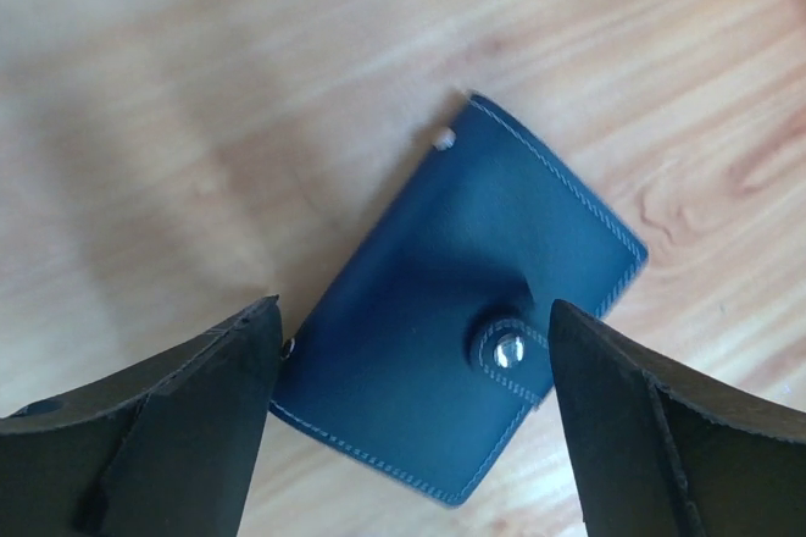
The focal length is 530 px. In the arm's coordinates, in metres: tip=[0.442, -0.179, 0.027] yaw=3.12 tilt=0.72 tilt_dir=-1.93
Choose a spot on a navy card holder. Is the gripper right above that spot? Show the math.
Navy card holder: pixel (413, 383)
Spot straight below the gripper: (410, 307)
Offset right in the image ≈ 0.002 m
Offset up in the image ≈ -0.024 m
Image right, in the arm's axes = (cos(yaw), sin(yaw)) = (cos(3.12), sin(3.12)) = (-1.000, 0.022)
Image up, in the arm's axes = (-sin(yaw), cos(yaw)) = (-0.022, -1.000)
Move = offset right · image right + offset up · image up = 0.002 · (-1.000, 0.022) + (-0.024) · (-0.022, -1.000) = (-0.001, 0.024) m
Target = tip + move = (0.442, -0.179) + (-0.001, 0.024) = (0.441, -0.155) m
Length of the move = √((-0.001)² + 0.024²) = 0.024 m
Lined up (within 0.02 m)? 0.024 ≥ 0.02, so no
